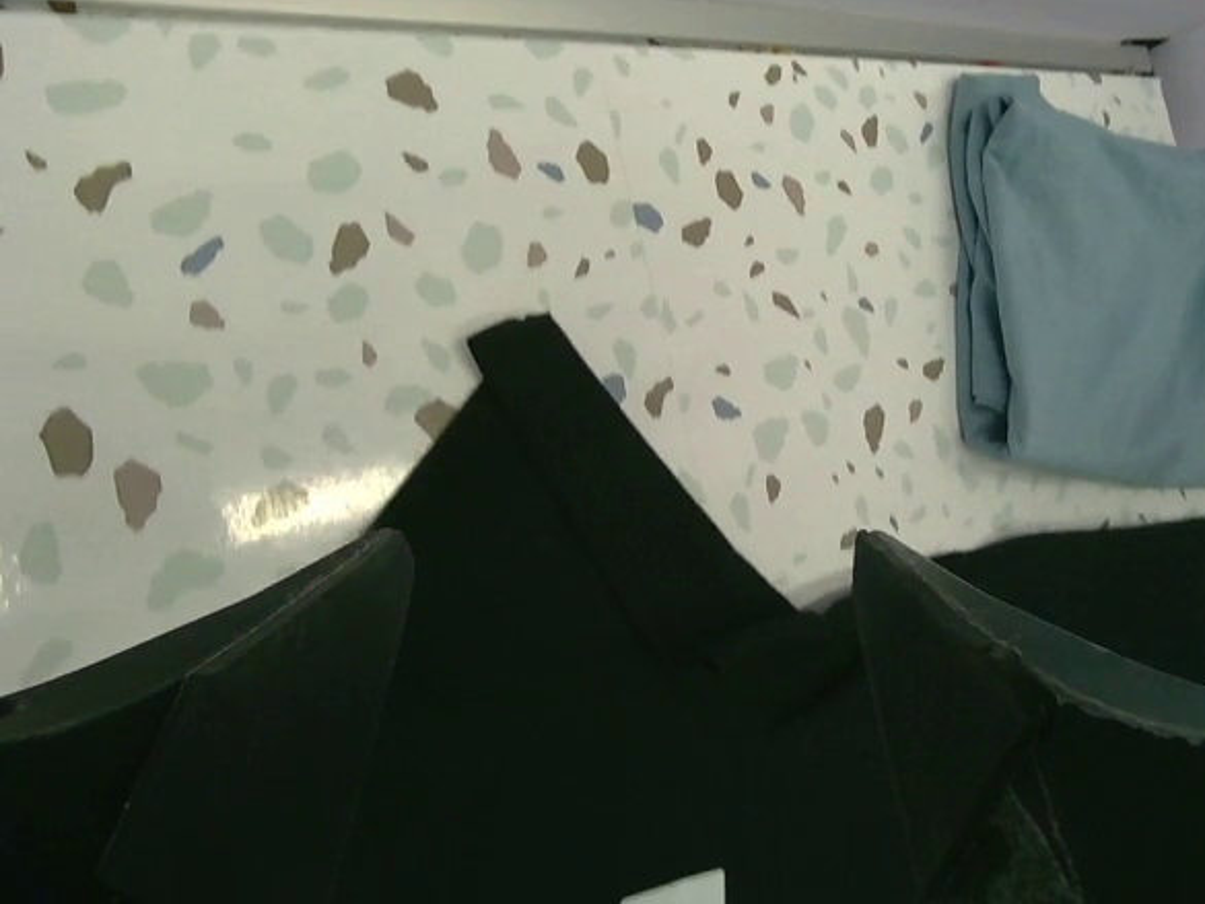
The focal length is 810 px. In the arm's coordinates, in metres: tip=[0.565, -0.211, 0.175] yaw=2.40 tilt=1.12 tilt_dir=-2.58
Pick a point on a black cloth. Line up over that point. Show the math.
Black cloth: pixel (621, 719)
Where the gripper would land: (420, 565)
Gap right in the image ≈ 0.081 m
Gap up in the image ≈ -0.057 m
Image right, in the arm's axes = (cos(yaw), sin(yaw)) = (cos(2.40), sin(2.40)) = (-0.737, 0.675)
Image up, in the arm's axes = (-sin(yaw), cos(yaw)) = (-0.675, -0.737)
Move = gap right × image right + gap up × image up = 0.081 × (-0.737, 0.675) + (-0.057) × (-0.675, -0.737) = (-0.021, 0.097) m
New position = tip + move = (0.565, -0.211) + (-0.021, 0.097) = (0.544, -0.114) m
Distance to move = √((-0.021)² + 0.097²) = 0.099 m
Lined up already (within 0.02 m)? 0.099 ≥ 0.02, so no
